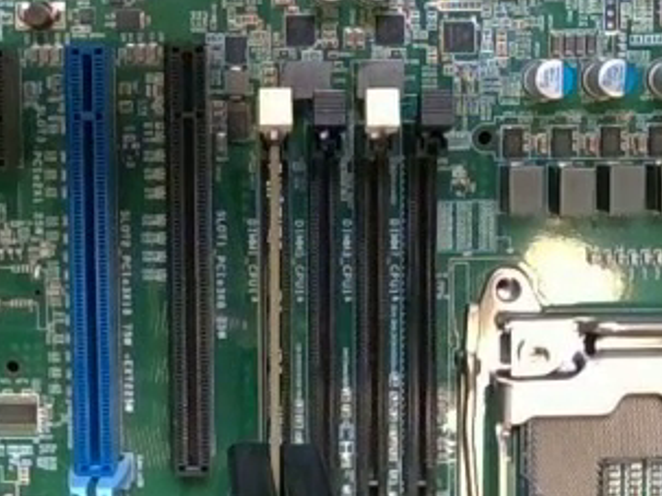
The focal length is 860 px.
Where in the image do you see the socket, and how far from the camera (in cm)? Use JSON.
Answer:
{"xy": [641, 453], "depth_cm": 20.0}

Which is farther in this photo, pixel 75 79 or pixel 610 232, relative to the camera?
pixel 610 232

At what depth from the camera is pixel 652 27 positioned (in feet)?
0.617

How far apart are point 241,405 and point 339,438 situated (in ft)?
0.073

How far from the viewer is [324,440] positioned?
193 mm

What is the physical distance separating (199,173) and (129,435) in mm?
60

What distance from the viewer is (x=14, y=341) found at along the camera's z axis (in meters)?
0.184

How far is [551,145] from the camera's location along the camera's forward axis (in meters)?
0.189

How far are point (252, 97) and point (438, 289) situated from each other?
58 millimetres

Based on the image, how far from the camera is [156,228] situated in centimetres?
18.4

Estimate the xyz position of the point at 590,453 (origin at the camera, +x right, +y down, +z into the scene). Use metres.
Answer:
(0.055, 0.043, 0.199)

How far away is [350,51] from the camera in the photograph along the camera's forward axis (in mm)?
182

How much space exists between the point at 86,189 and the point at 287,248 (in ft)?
0.146

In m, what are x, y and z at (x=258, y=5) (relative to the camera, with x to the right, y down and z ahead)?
(-0.015, -0.052, 0.179)

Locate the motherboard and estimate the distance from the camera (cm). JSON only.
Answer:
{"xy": [20, 322], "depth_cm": 18.4}

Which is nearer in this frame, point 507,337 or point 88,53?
point 88,53

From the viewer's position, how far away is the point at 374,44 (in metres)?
0.183

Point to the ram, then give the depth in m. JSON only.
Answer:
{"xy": [278, 293], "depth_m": 0.185}

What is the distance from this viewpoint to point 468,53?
0.185 m
